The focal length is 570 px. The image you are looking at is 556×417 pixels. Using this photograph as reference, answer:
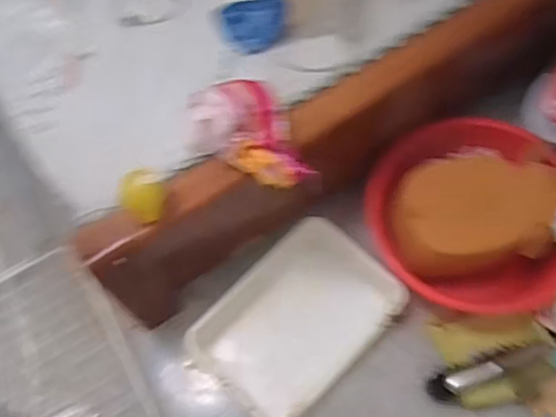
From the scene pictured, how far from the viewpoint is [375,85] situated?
137.9 centimetres

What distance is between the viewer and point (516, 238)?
146.1 centimetres

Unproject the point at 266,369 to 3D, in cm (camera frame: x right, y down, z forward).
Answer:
(-2.9, 42.6, 148.0)

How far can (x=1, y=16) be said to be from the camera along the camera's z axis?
1343mm

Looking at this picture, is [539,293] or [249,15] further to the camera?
[539,293]

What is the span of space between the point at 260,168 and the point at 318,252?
417 mm

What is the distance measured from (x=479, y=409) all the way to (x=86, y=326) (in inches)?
40.88

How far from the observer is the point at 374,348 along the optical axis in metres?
1.465

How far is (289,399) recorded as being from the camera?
144.9cm

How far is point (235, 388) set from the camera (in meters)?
1.469

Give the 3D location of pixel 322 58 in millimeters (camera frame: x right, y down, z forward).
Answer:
(100, -335, 1303)

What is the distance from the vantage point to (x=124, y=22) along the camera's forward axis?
137.2 cm

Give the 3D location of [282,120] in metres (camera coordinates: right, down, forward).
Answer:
(0.009, -0.180, 1.189)

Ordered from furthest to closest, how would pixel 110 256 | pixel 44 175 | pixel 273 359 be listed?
pixel 273 359
pixel 44 175
pixel 110 256

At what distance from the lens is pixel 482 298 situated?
1.509 m

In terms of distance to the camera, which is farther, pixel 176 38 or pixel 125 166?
pixel 176 38

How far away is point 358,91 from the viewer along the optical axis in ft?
4.429

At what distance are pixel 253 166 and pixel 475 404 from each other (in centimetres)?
81.8

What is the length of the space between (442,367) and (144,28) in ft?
3.612

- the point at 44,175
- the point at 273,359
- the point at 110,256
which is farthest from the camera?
the point at 273,359

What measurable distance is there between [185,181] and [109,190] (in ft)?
0.556

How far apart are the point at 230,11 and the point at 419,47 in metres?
0.457

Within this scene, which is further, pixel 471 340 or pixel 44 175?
pixel 471 340
